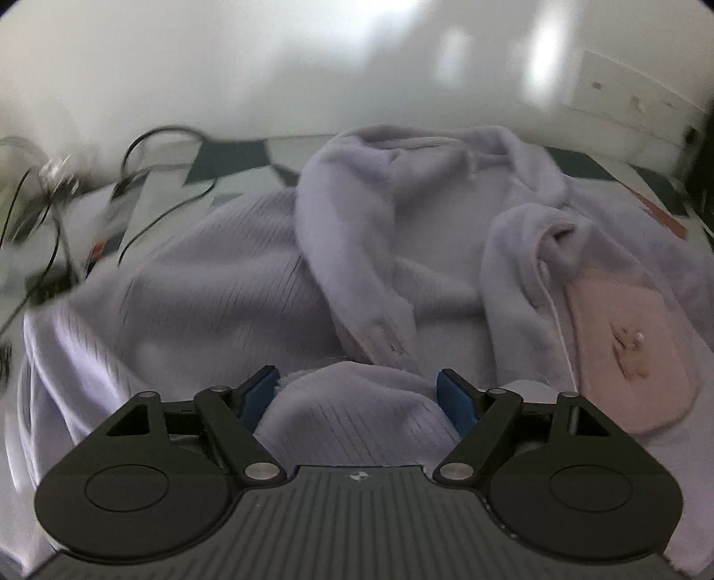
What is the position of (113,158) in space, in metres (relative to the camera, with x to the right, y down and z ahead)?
(-0.343, -0.191, 0.339)

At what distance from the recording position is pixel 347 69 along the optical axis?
30.2 centimetres

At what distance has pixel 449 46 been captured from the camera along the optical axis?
27.8cm

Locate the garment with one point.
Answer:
(214, 304)

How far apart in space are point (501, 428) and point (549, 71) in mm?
418

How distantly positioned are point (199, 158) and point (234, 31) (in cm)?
15.6

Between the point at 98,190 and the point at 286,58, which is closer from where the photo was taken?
the point at 286,58

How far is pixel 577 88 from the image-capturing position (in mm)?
295

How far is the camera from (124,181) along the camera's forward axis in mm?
331

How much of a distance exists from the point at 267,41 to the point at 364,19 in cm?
10.4

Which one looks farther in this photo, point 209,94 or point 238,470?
point 209,94

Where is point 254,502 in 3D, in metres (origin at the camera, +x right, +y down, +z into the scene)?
(-0.019, 0.038, 0.051)

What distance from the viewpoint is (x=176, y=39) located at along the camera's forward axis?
0.237m

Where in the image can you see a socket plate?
(634, 98)

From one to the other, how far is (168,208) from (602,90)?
0.551m

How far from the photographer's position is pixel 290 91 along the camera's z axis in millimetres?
317

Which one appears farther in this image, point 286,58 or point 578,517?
point 286,58

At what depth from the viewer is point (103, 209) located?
1.012ft

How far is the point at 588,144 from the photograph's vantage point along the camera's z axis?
0.358 meters

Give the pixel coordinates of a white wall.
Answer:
(313, 67)
